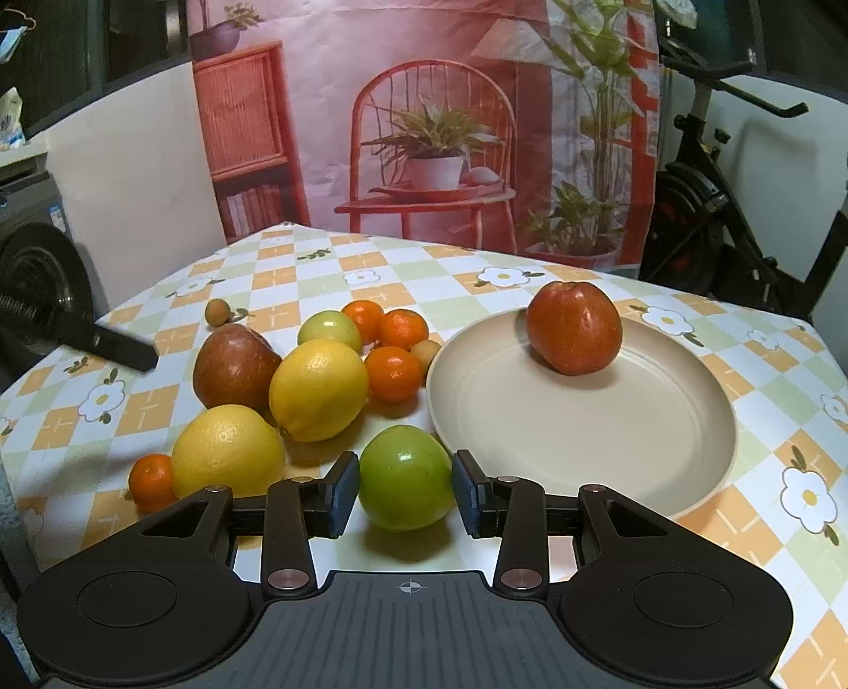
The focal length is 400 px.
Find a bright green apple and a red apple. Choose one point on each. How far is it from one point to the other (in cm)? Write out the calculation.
Bright green apple: pixel (404, 467), depth ≈ 14.0 cm
Red apple: pixel (572, 321), depth ≈ 23.5 cm
Difference in the image plane ≈ 12.5 cm
Depth difference = 23.5 − 14.0 = 9.5 cm
Total distance = √(difference in the image plane² + depth difference²) = √(12.5² + 9.5²) = 15.7 cm
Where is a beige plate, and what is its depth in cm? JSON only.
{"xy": [646, 426], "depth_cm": 21.0}
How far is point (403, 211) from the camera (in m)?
0.914
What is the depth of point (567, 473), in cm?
19.3
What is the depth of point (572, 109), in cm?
81.2
